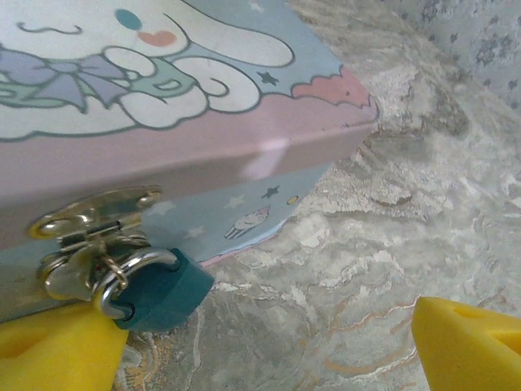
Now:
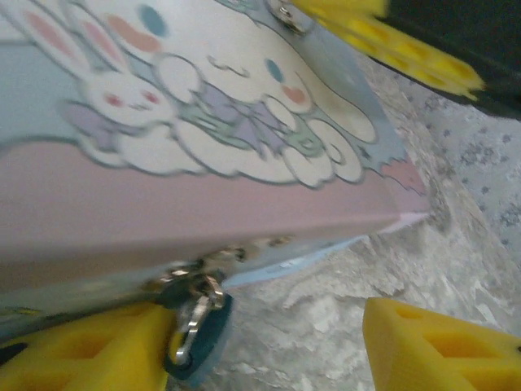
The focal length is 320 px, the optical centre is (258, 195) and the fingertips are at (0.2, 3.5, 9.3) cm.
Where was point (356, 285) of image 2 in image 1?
[349, 200]
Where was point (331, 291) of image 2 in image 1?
[318, 209]
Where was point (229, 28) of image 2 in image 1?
out of view
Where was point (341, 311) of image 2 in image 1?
[332, 226]
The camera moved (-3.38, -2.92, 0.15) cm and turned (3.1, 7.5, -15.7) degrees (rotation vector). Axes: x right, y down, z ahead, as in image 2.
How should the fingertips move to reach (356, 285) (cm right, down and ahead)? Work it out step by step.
Match in image 1: (349, 200)
Lens distortion: small
With the camera's turn undone = (349, 200) rotated by (-3.1, -7.5, 15.7) degrees = (299, 235)
Parallax in x = 299 - 356 = -57 px
Pixels from centre = 299 - 258 = 41 px
Depth = (focal length × move right - pixels from centre × move ahead) / parallax = (320 × (-3.38) - 41 × 0.15) / (-57) = (-1081.6 - 6.15) / (-57) = -1087.75 / (-57) = 19.1 cm
Right of the camera = (x - centre x) × depth / focal length = (356 - 258) × 19.1 / 320 = 5.8 cm
Down from the camera = (y - centre y) × depth / focal length = (285 - 195) × 19.1 / 320 = 5.4 cm
Offset = (right, down, depth) - fingertips = (5.8, 5.4, 19.1) - (0.2, 3.5, 9.3) = (5.6, 1.9, 9.8) cm
Is that point where the fingertips would close? no
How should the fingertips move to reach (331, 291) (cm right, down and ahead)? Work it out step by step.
Match in image 1: (318, 209)
Lens distortion: small
With the camera's turn undone = (318, 209) rotated by (-3.1, -7.5, 15.7) degrees = (268, 236)
Parallax in x = 268 - 331 = -63 px
Pixels from centre = 268 - 258 = 10 px
Depth = (focal length × move right - pixels from centre × move ahead) / parallax = (320 × (-3.38) - 10 × 0.15) / (-63) = (-1081.6 - 1.5) / (-63) = -1083.1 / (-63) = 17.2 cm
Right of the camera = (x - centre x) × depth / focal length = (331 - 258) × 17.2 / 320 = 3.9 cm
Down from the camera = (y - centre y) × depth / focal length = (291 - 195) × 17.2 / 320 = 5.2 cm
Offset = (right, down, depth) - fingertips = (3.9, 5.2, 17.2) - (0.2, 3.5, 9.3) = (3.7, 1.7, 7.9) cm
Is that point where the fingertips would close? no
